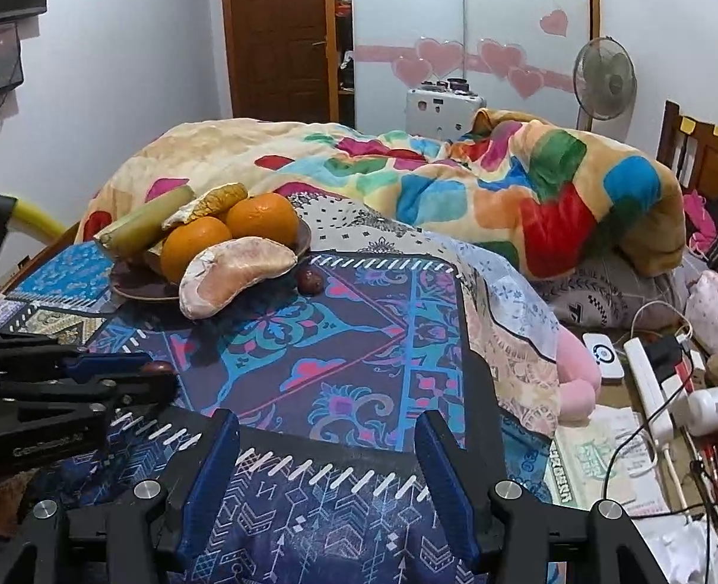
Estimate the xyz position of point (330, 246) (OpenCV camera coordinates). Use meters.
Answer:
(-0.027, -0.044, 0.350)

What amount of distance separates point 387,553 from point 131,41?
231.0 cm

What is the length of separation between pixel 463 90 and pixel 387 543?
1.931 m

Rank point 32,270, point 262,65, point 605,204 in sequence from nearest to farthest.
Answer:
point 605,204
point 32,270
point 262,65

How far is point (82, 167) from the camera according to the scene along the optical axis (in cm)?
126.2

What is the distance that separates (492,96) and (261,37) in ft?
5.598

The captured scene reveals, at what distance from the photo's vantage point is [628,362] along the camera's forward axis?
483 millimetres

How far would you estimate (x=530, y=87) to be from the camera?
5.574 feet

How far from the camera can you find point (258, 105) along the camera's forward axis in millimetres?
2529

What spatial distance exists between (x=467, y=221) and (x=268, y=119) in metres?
2.525

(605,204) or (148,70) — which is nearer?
(605,204)

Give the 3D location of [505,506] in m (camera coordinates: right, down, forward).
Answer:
(0.033, 0.045, 0.065)

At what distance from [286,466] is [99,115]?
1.915m

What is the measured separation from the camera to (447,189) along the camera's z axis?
616mm

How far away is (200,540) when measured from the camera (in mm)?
62

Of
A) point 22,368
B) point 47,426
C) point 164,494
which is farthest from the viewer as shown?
point 22,368

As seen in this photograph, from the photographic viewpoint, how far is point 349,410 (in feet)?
0.626

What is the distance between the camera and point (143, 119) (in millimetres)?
1657

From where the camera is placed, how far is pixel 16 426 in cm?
7.9

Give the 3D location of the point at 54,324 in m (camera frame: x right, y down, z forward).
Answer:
(-0.280, 0.022, 0.253)

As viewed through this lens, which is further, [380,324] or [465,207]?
[465,207]

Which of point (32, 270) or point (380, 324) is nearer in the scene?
point (380, 324)

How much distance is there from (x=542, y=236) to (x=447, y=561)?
1.707ft
